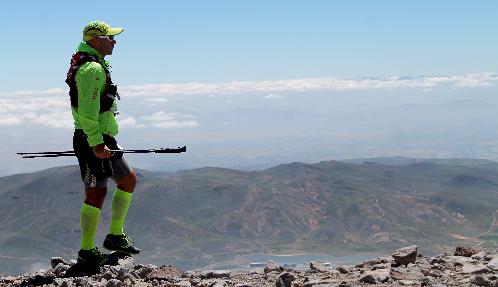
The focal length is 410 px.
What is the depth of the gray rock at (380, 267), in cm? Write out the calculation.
Opposite edges: (372, 268), (391, 264)
Real size ~ 39.4 cm
Size in pixels = sqrt((391 - 372)**2 + (268 - 264)**2) = 19 px
Depth = focal length * real size / size in pixels = 410 * 39.4 / 19 = 850.2 cm
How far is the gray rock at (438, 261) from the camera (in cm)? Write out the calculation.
Opposite edges: (429, 261), (445, 259)
Real size ~ 32.8 cm
Size in pixels = sqrt((445 - 429)**2 + (261 - 259)**2) = 16 px
Depth = focal length * real size / size in pixels = 410 * 32.8 / 16 = 840.5 cm
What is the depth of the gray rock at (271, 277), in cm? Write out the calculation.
Opposite edges: (263, 276), (278, 276)
Real size ~ 30.8 cm
Size in pixels = 278 - 263 = 15 px
Depth = focal length * real size / size in pixels = 410 * 30.8 / 15 = 841.9 cm
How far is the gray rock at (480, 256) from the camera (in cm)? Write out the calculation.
Opposite edges: (473, 259), (486, 253)
Real size ~ 31.9 cm
Size in pixels = sqrt((486 - 473)**2 + (259 - 253)**2) = 14 px
Depth = focal length * real size / size in pixels = 410 * 31.9 / 14 = 934.2 cm
